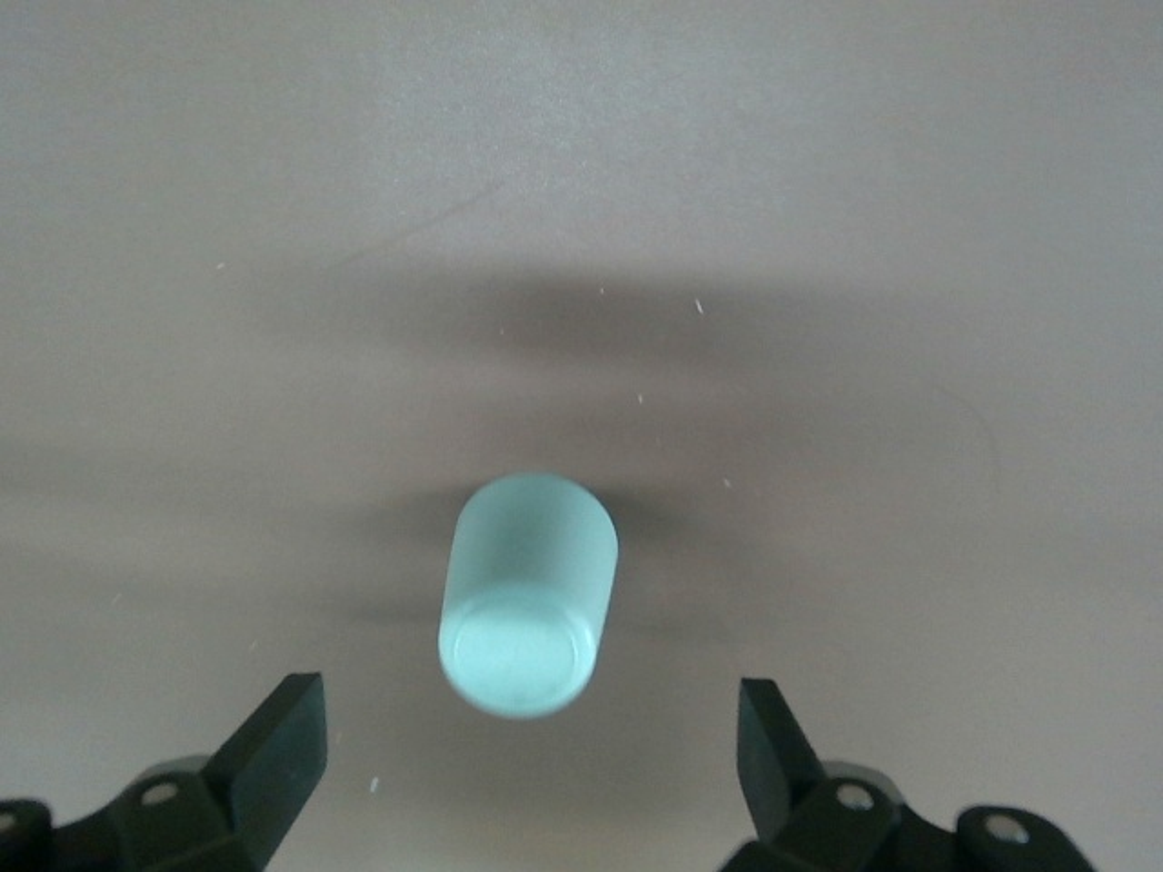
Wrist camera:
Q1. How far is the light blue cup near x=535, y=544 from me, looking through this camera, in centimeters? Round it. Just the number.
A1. 27

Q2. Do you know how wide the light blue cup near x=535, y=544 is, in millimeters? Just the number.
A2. 62

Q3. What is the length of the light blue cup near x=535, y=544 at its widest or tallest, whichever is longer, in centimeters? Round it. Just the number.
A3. 10

